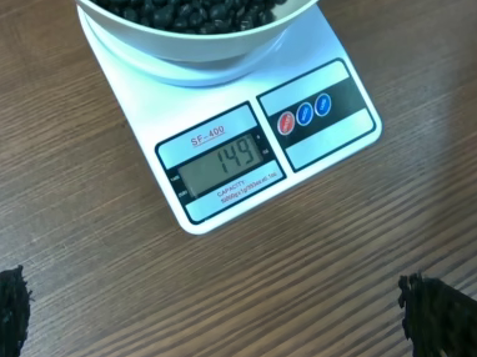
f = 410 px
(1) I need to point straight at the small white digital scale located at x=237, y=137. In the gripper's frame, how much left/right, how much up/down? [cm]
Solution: right by 0.8, down by 3.3
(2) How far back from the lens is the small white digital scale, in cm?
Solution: 25.7
